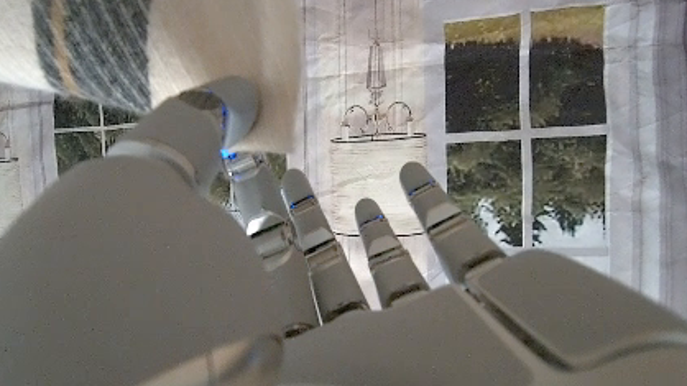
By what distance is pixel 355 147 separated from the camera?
1.497 feet

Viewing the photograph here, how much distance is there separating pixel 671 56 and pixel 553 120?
0.130m

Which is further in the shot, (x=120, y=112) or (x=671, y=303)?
(x=120, y=112)

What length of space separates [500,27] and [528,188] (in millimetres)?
171

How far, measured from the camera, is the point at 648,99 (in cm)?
44.0

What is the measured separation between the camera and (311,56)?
46.5cm

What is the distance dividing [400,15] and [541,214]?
26.7 centimetres

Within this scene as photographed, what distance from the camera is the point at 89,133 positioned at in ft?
1.609

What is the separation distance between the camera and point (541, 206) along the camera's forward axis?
43.6cm

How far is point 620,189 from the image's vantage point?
43.2cm

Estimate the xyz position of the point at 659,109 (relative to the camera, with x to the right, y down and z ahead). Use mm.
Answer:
(333, -79, 439)

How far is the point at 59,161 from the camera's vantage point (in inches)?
19.45

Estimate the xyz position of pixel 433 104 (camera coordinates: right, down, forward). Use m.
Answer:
(0.101, -0.093, 0.452)

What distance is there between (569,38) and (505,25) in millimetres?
68

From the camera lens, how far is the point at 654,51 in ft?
1.460
